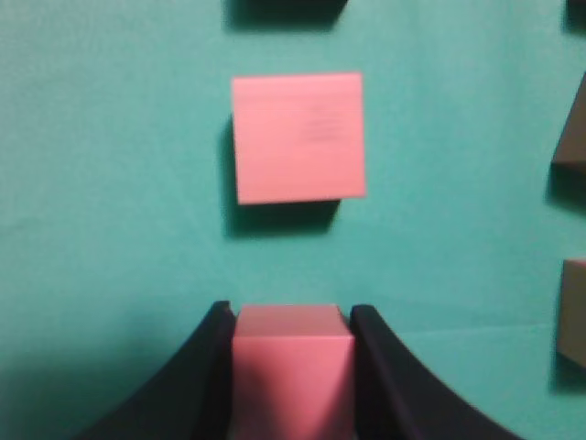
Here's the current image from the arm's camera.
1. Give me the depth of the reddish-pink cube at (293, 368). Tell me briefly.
4.0 in.
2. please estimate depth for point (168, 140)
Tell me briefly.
Maybe 5.2 in.
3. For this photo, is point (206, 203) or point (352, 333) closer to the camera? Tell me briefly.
point (352, 333)
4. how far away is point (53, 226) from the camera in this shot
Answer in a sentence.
I'd estimate 5.3 in.
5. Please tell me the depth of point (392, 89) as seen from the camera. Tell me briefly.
Looks like 5.3 in.
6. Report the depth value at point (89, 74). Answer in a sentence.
It's about 5.2 in away.
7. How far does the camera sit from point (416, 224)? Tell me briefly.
About 5.4 in from the camera.
